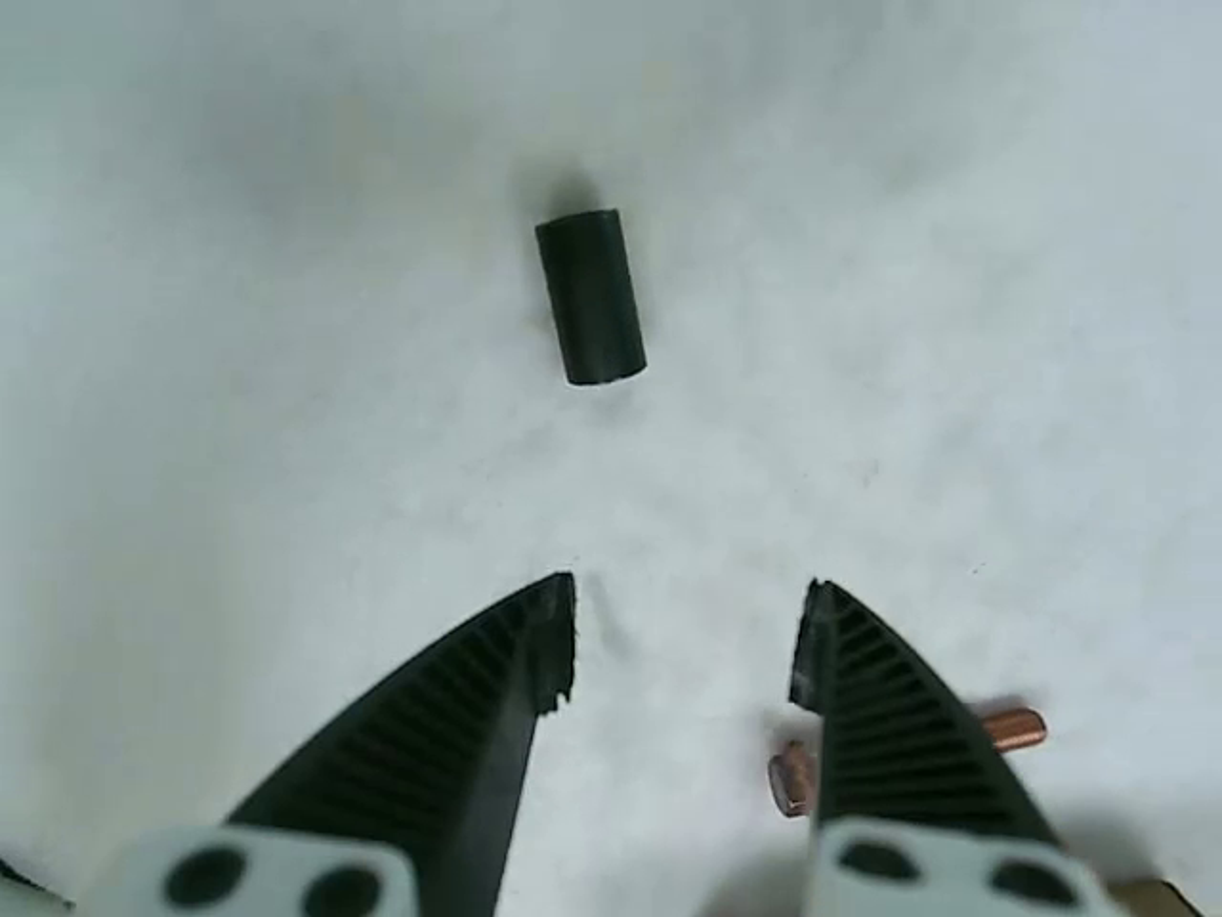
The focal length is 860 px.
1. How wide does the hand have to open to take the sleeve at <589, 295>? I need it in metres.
0.016m.
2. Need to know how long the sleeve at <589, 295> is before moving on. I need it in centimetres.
3.3cm.
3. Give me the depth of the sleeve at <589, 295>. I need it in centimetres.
17.4cm.
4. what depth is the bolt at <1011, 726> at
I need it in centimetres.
22.4cm.
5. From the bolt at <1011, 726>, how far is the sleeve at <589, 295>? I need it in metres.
0.156m.
